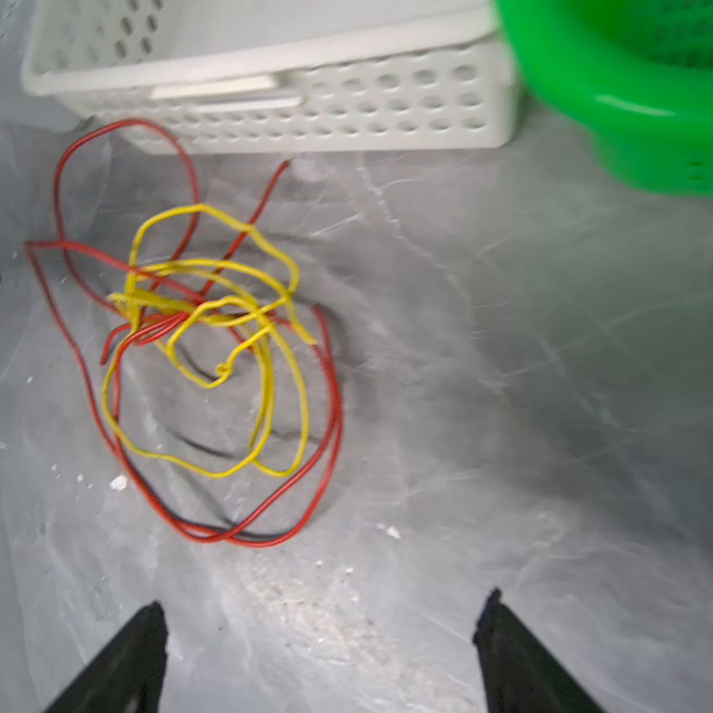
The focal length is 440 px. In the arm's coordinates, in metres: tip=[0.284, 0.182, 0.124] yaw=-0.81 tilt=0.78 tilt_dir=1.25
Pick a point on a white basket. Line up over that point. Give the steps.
White basket: at (417, 85)
Going straight down, the gripper lands at: (421, 553)
Error right in the picture ≈ 0.020 m
Error up in the picture ≈ 0.167 m
Picture right, in the arm's axes = (cos(yaw), sin(yaw)) = (cos(-0.81), sin(-0.81)) = (0.689, -0.724)
Picture up, in the arm's axes = (-sin(yaw), cos(yaw)) = (0.724, 0.689)
Move = error right × picture right + error up × picture up = 0.020 × (0.689, -0.724) + 0.167 × (0.724, 0.689) = (0.135, 0.101) m
Target = tip + move = (0.284, 0.182) + (0.135, 0.101) = (0.419, 0.283) m
Distance to move = √(0.135² + 0.101²) = 0.169 m
Lined up to begin with (within 0.02 m)? 0.169 ≥ 0.02, so no
